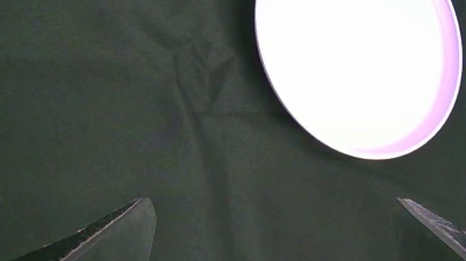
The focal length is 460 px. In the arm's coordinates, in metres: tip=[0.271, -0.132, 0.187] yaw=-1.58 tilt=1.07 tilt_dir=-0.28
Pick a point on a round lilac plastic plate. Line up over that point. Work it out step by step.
Round lilac plastic plate: at (357, 27)
Where the gripper would land: (160, 210)
Error right in the image: about 0.157 m
Error up in the image: about 0.152 m
Image right, in the arm's axes = (cos(yaw), sin(yaw)) = (cos(-1.58), sin(-1.58)) = (-0.009, -1.000)
Image up, in the arm's axes = (-sin(yaw), cos(yaw)) = (1.000, -0.009)
Move = error right * image right + error up * image up = 0.157 * (-0.009, -1.000) + 0.152 * (1.000, -0.009) = (0.151, -0.158) m
Goal = tip + move = (0.271, -0.132) + (0.151, -0.158) = (0.422, -0.290) m
Length of the move = sqrt(0.151^2 + (-0.158)^2) = 0.219 m
Lined up before the move (within 0.02 m)? 0.219 >= 0.02, so no
